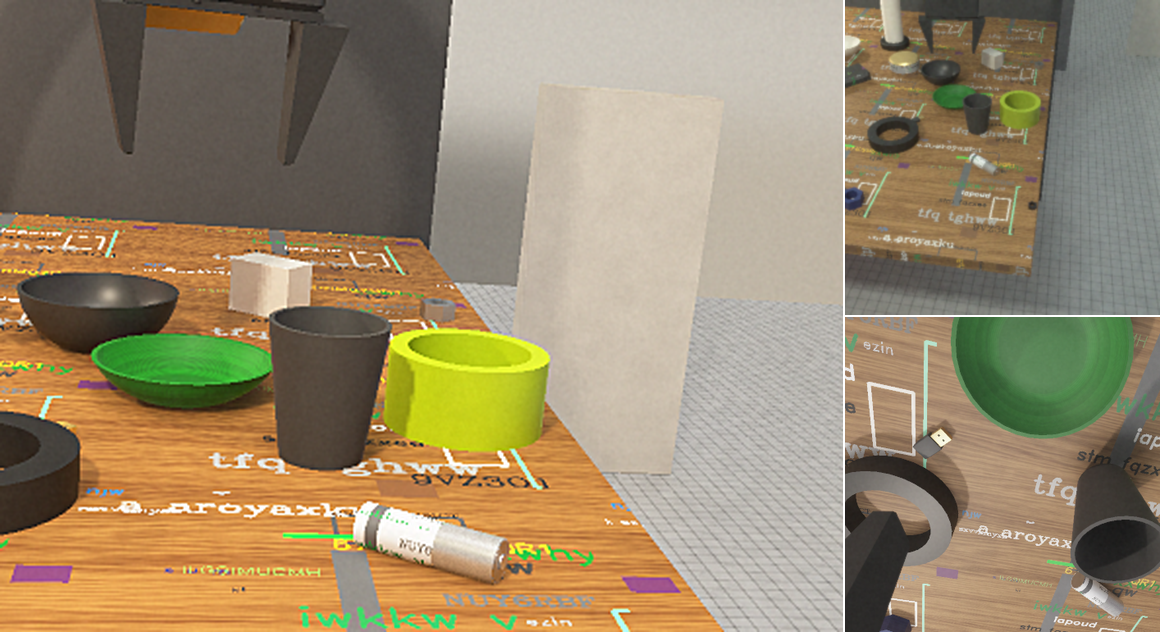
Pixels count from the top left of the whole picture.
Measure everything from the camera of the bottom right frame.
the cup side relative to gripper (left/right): right
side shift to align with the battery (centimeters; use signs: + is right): +5.9
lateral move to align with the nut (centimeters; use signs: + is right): -18.7
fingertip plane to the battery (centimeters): 10.7
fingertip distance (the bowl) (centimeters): 14.8
